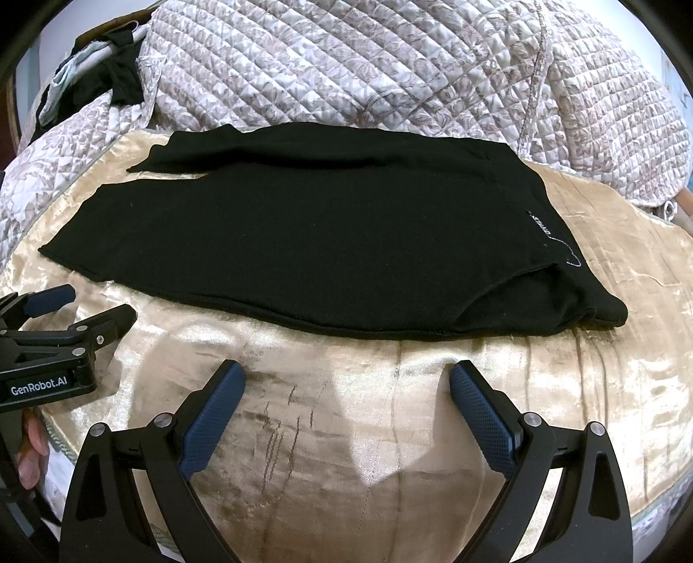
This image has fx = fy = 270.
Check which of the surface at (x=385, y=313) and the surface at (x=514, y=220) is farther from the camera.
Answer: Looking at the surface at (x=385, y=313) and the surface at (x=514, y=220), the one further back is the surface at (x=514, y=220).
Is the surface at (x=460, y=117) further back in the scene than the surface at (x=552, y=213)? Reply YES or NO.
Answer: YES.
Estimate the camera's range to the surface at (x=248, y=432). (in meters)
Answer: The estimated depth of the surface at (x=248, y=432) from the camera is 0.088 meters.
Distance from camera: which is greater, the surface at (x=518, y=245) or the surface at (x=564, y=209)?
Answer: Measured from the camera, the farther of the surface at (x=518, y=245) and the surface at (x=564, y=209) is the surface at (x=564, y=209).
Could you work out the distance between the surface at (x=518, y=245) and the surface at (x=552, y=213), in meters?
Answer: Between the surface at (x=518, y=245) and the surface at (x=552, y=213), the distance is 0.116 meters.
